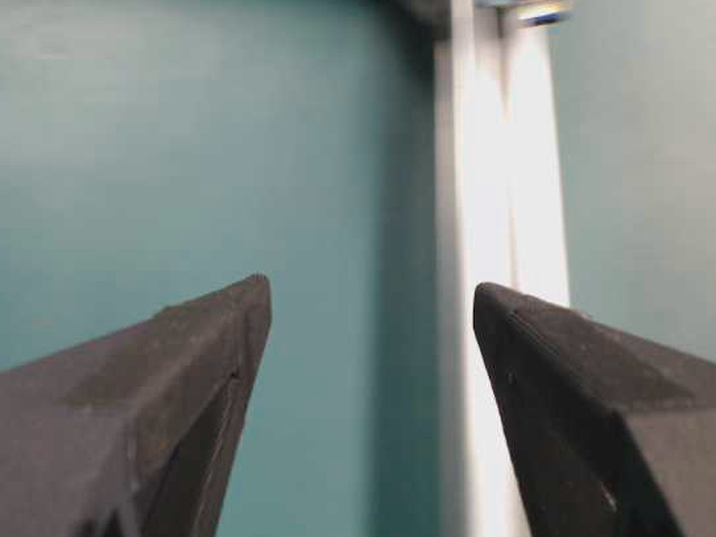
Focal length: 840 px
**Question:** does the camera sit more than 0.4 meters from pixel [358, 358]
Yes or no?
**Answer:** No

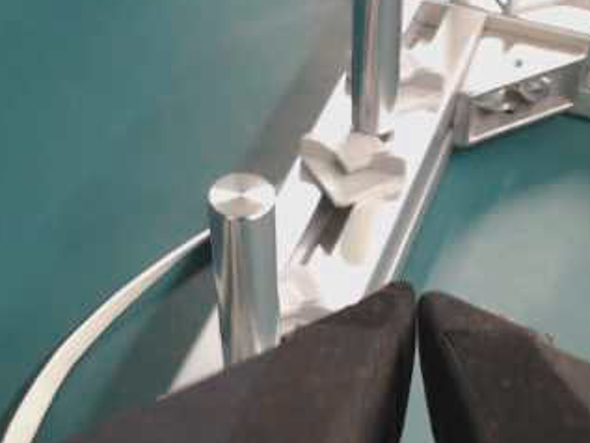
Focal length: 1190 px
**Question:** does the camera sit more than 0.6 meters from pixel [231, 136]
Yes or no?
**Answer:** No

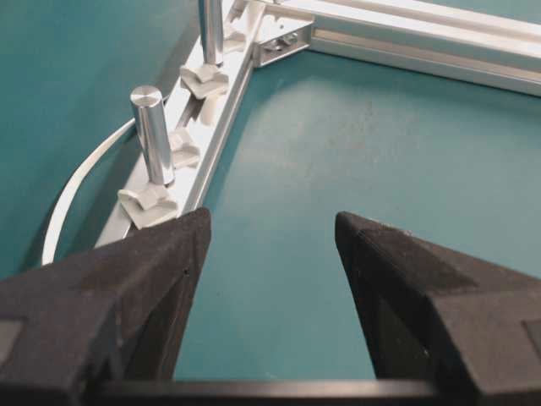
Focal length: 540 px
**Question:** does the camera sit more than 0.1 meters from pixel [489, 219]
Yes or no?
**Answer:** Yes

